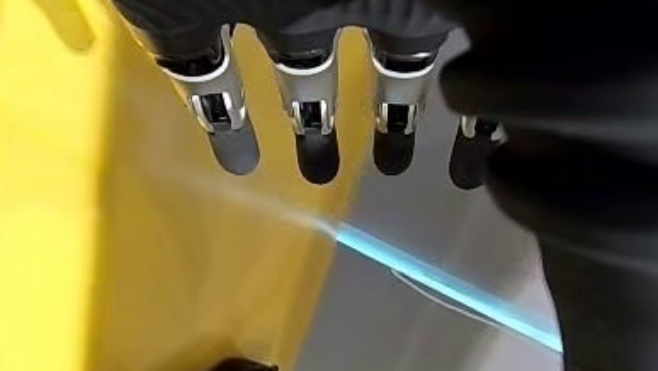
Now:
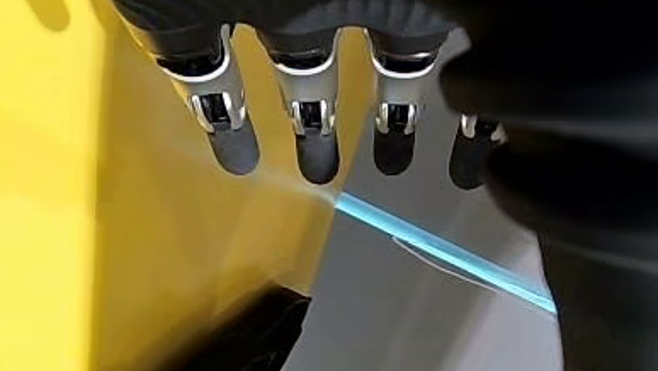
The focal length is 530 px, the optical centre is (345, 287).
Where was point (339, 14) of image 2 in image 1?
on the gripper
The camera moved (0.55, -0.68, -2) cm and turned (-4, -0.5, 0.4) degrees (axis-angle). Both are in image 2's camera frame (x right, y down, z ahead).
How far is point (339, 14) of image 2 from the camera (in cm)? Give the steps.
Same point in image 1: it moves with the camera, so can't triangulate
Depth ≈ 9.2 cm
